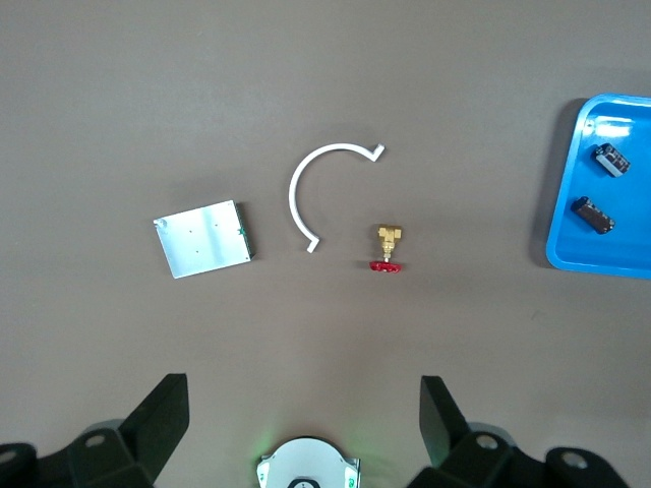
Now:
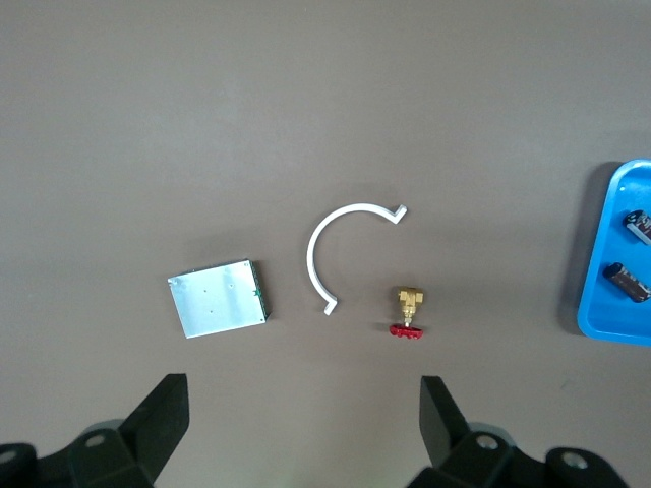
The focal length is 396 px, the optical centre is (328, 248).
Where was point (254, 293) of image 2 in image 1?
[239, 232]
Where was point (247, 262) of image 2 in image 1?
[231, 203]
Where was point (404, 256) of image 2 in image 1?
[382, 194]
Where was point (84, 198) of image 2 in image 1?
[67, 143]
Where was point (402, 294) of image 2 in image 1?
[381, 230]
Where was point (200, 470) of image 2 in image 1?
[193, 406]
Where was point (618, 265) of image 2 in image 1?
[585, 199]
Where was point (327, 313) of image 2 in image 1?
[309, 251]
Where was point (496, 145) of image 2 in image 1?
[470, 83]
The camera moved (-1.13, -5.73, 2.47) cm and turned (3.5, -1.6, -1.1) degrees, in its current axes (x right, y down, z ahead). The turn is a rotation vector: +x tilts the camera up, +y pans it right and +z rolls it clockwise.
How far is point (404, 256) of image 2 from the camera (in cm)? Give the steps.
Match in image 1: (382, 194)
Lens distortion: small
Corrected for the turn = (382, 194) rotated by (-3.5, 1.6, 1.1) degrees = (394, 219)
Shift in y = 219 - 256 = -37 px
Pixels from centre = 219 - 248 = -29 px
Depth = (focal length * move down - pixels from centre * move ahead) / shift = (396 * (-5.73) - (-29) * 2.47) / (-37) = (-2269.08 - (-71.63)) / (-37) = -2197.45 / (-37) = 59.4 cm
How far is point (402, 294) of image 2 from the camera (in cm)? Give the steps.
Match in image 1: (381, 230)
Lens distortion: small
Corrected for the turn = (381, 230) rotated by (-3.5, 1.6, 1.1) degrees = (392, 255)
Shift in y = 255 - 294 = -39 px
Pixels from centre = 255 - 248 = 7 px
Depth = (focal length * move down - pixels from centre * move ahead) / shift = (396 * (-5.73) - 7 * 2.47) / (-39) = (-2269.08 - 17.29) / (-39) = -2286.37 / (-39) = 58.6 cm
